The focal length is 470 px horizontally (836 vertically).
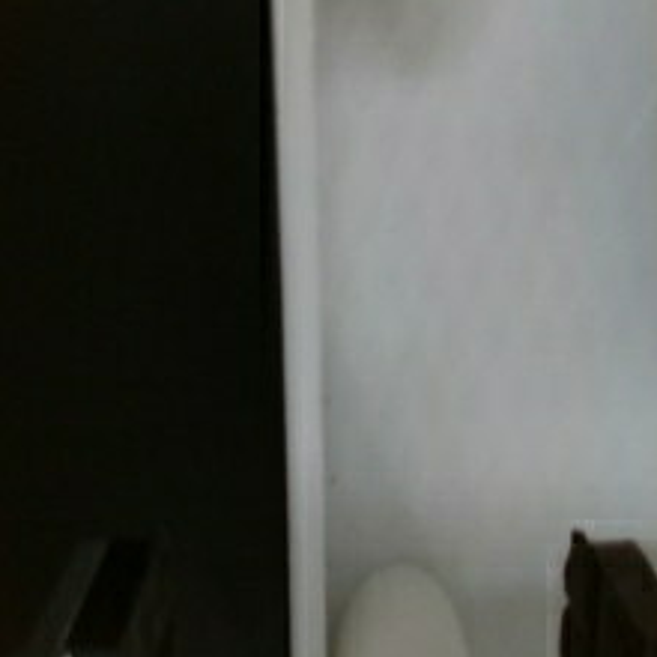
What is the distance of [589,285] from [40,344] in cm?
12.7

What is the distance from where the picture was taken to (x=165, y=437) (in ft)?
0.373

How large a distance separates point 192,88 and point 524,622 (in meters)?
0.109

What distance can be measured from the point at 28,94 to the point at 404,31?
0.081m

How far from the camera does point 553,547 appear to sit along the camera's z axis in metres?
0.118

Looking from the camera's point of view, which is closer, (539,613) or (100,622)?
(100,622)

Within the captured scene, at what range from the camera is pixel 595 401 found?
114 millimetres

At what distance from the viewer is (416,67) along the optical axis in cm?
10.2

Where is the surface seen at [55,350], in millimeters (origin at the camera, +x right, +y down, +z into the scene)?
(-63, 3, 110)

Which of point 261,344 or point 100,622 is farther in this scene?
point 261,344

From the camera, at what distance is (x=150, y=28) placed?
10.1 cm

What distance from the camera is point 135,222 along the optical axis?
10.6 cm

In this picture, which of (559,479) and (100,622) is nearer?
(100,622)

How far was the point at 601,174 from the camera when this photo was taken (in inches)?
4.19

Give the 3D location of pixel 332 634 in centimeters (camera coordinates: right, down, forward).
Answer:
(0.1, 4.4, 12.0)

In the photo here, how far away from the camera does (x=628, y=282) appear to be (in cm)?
11.0

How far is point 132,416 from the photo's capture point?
11.3 centimetres

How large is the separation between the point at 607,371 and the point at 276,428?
3.15 inches

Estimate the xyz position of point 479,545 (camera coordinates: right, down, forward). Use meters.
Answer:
(0.038, 0.030, 0.118)
